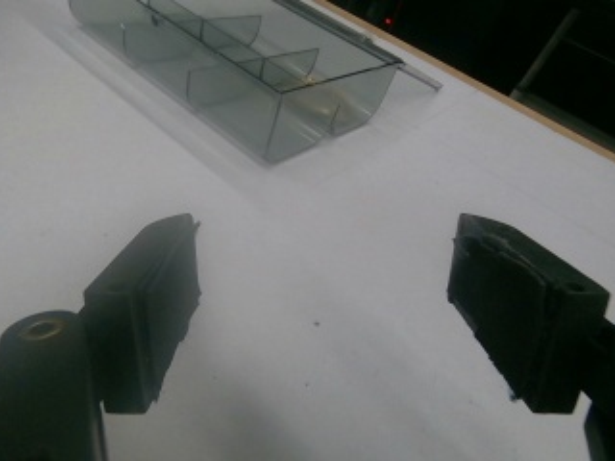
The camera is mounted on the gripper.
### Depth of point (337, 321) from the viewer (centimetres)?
16.3 cm, roughly.

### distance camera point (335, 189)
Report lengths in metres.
0.227 m, roughly.

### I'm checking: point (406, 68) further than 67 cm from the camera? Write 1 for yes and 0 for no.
0

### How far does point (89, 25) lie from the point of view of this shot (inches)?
Point (89, 25) sits about 10.5 in away.

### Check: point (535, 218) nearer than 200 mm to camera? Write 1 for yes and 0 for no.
0

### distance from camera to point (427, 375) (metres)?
It's 0.158 m away.

